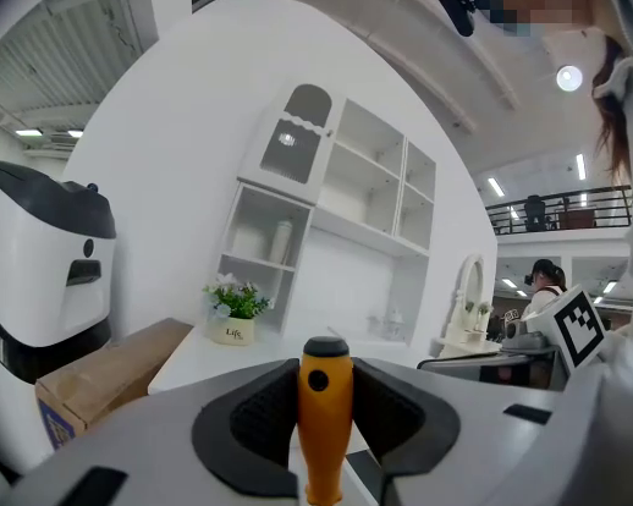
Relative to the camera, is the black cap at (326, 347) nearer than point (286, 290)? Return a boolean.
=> True
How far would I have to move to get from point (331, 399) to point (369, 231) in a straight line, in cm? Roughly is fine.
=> About 78 centimetres
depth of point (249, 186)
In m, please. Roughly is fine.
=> About 0.60 metres
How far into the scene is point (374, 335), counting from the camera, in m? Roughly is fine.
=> About 0.91 metres
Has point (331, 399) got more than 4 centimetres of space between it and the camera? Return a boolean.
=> True
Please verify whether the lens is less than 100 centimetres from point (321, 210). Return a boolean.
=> True
